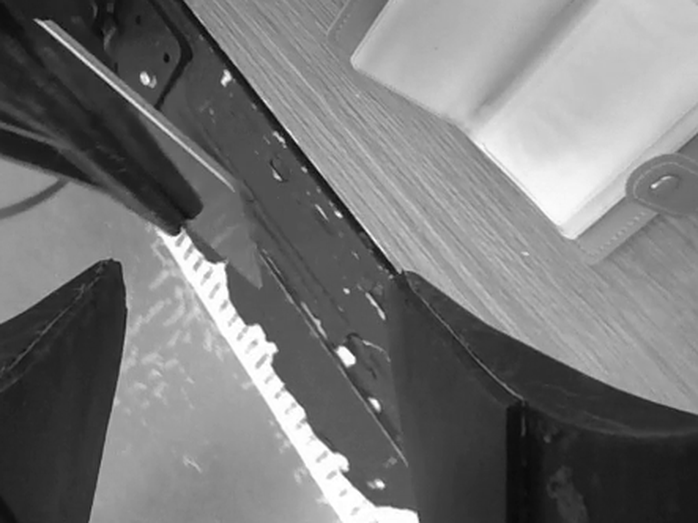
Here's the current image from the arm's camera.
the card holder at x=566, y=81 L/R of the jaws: right
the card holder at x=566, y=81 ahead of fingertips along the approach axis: 12.8 cm
